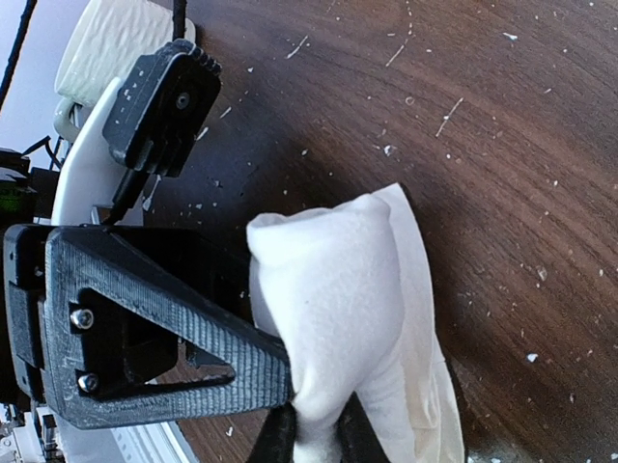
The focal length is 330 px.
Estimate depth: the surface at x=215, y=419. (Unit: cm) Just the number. 16.4
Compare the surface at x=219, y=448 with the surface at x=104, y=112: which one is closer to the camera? surface at x=104, y=112
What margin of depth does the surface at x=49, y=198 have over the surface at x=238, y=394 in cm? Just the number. 23.3
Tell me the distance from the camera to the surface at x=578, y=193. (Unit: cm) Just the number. 7.9
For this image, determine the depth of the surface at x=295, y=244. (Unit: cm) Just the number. 8.5
